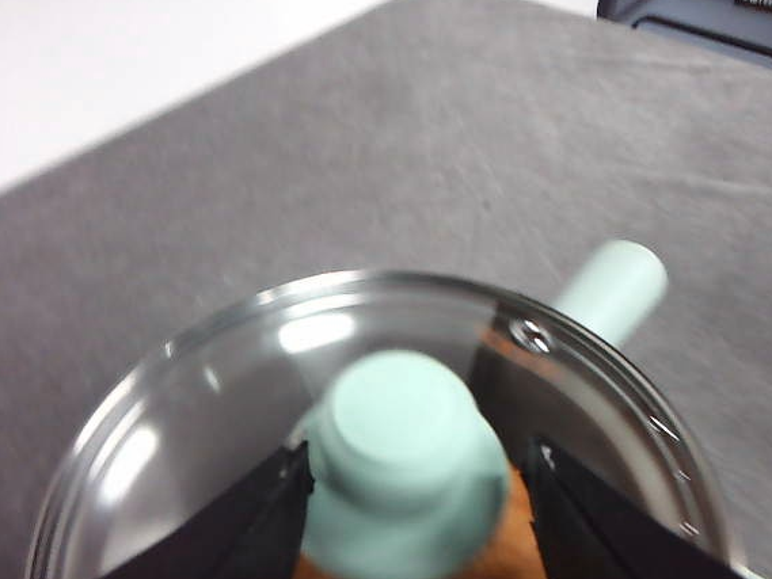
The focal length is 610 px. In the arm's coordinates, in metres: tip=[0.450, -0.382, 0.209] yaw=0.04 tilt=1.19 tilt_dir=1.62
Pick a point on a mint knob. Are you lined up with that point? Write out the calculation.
Mint knob: pixel (406, 461)
Going straight down, the gripper lands at: (418, 431)
Error right in the image ≈ -0.002 m
Error up in the image ≈ -0.018 m
Image right, in the arm's axes = (cos(yaw), sin(yaw)) = (cos(0.04), sin(0.04)) = (0.999, 0.040)
Image up, in the arm's axes = (-sin(yaw), cos(yaw)) = (-0.040, 0.999)
Move = error right × image right + error up × image up = -0.002 × (0.999, 0.040) + (-0.018) × (-0.040, 0.999) = (-0.001, -0.018) m
Goal = tip + move = (0.450, -0.382) + (-0.001, -0.018) = (0.449, -0.400) m
Distance to move = √((-0.001)² + (-0.018)²) = 0.018 m
Lined up (within 0.02 m)? 0.018 < 0.02, so yes
